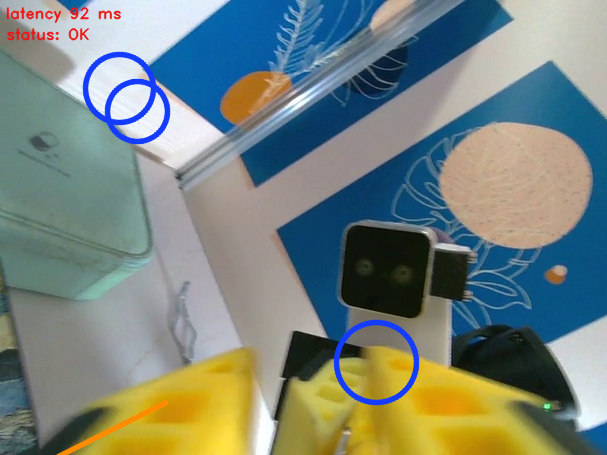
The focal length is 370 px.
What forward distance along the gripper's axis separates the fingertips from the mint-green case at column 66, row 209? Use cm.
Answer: 25.2 centimeters.
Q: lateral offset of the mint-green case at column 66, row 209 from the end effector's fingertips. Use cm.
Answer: 23.2 centimeters to the left.
